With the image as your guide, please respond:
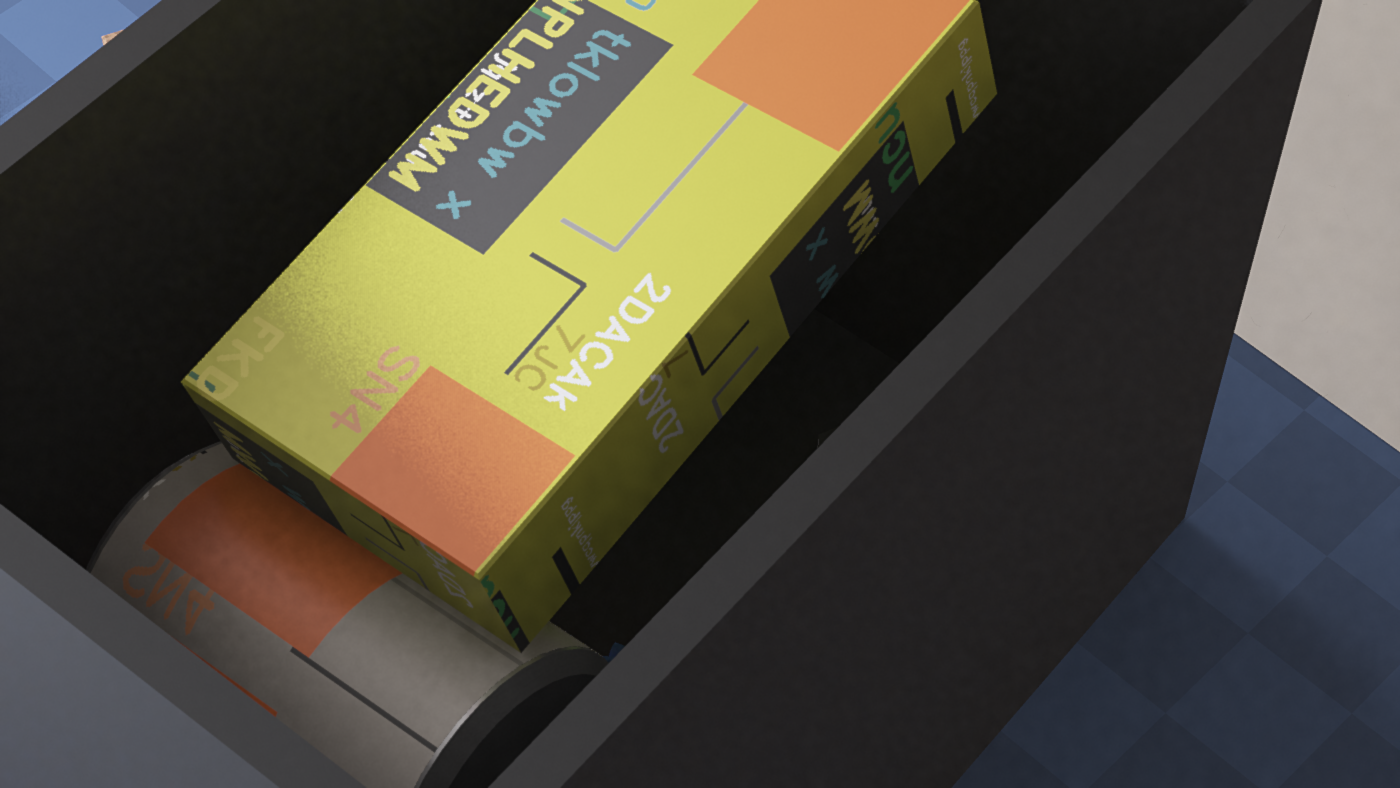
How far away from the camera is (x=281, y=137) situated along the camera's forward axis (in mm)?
699

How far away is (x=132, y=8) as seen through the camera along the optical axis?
947 millimetres

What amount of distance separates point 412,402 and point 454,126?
0.241 ft

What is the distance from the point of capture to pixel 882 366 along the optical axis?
2.821 feet

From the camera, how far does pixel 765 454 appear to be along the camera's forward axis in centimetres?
84.1

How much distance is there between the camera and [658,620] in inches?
21.78

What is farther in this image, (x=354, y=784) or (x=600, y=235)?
(x=600, y=235)

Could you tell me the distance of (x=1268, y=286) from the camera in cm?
169.1

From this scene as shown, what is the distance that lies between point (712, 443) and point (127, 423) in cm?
19.6

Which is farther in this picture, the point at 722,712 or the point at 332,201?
the point at 332,201

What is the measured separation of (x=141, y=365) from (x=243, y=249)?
0.04 meters

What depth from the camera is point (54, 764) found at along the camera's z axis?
2.069 ft

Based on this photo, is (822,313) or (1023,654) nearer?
(1023,654)

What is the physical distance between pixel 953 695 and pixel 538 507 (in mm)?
176

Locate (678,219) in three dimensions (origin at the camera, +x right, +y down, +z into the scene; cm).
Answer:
(-0.5, -3.8, 62.3)

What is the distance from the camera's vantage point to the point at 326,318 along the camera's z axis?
0.63 metres

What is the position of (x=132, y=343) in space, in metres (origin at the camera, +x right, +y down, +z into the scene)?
(-0.137, -0.012, 0.695)
